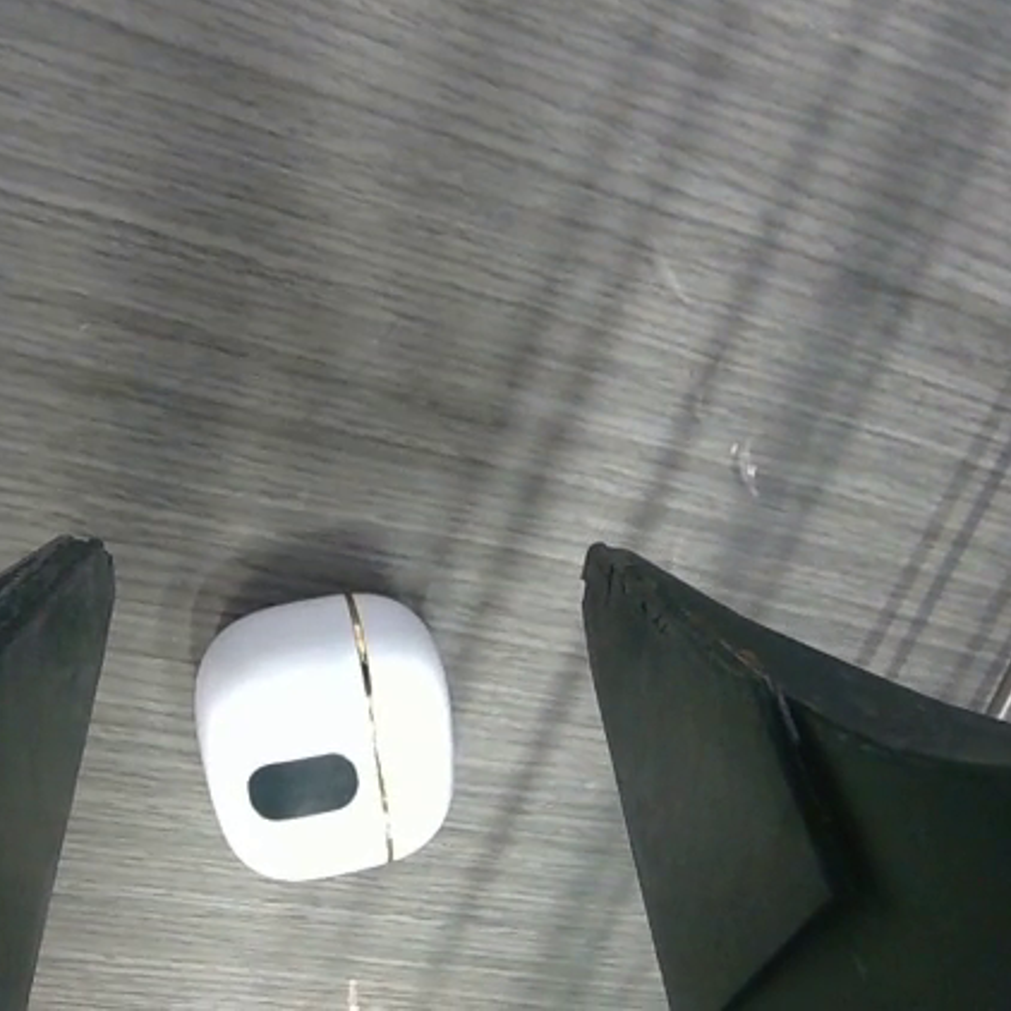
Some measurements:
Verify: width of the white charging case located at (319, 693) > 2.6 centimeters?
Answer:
Yes
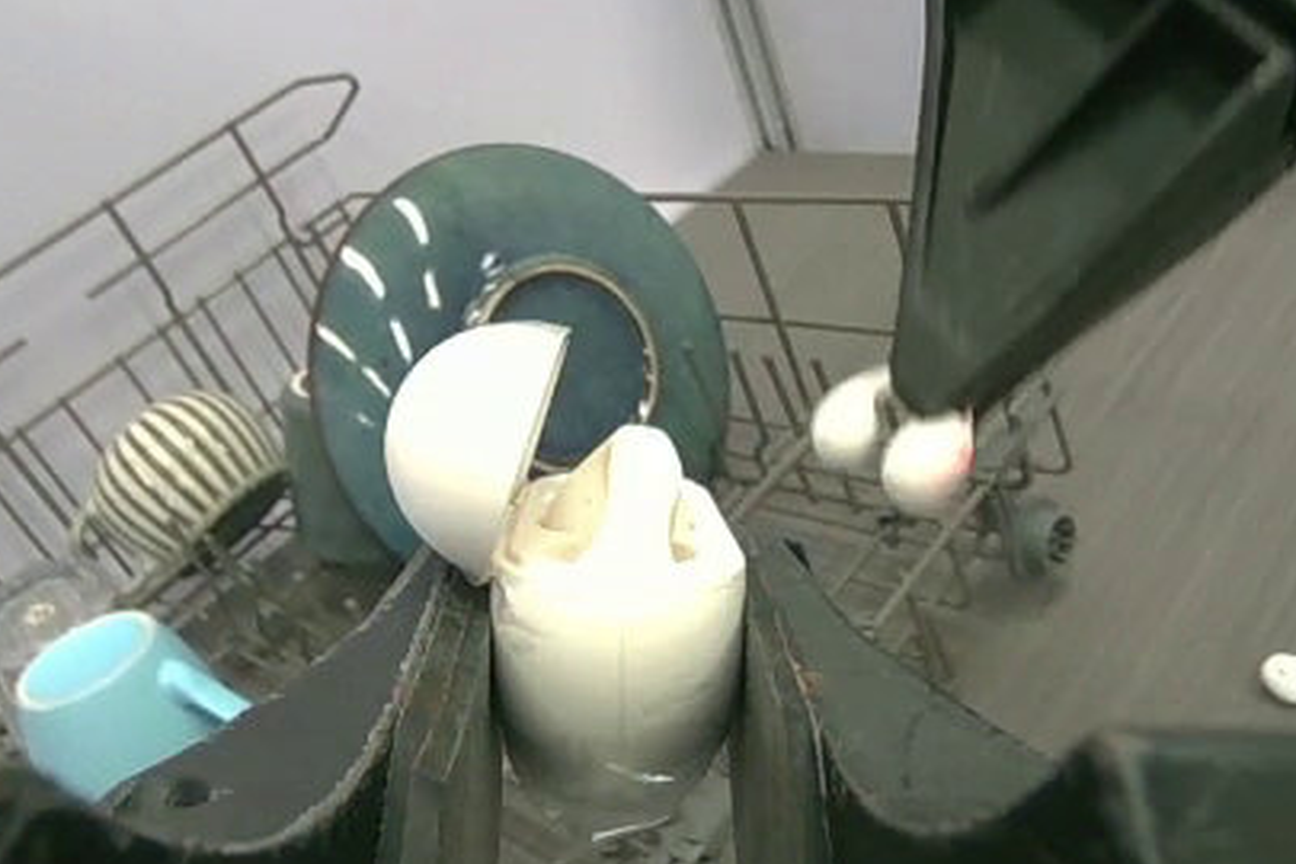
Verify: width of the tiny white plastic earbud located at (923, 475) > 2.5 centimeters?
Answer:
No
